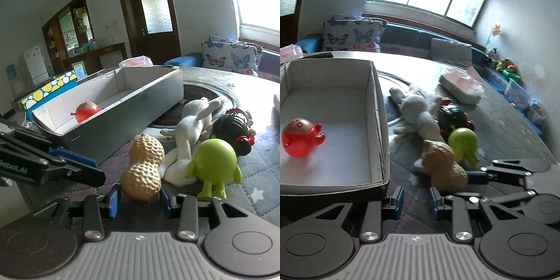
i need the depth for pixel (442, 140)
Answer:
Approx. 0.243 metres.
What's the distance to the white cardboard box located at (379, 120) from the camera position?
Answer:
Approx. 0.168 metres.
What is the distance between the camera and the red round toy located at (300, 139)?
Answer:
Approx. 0.148 metres.
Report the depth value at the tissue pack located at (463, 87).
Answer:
Approx. 0.403 metres.
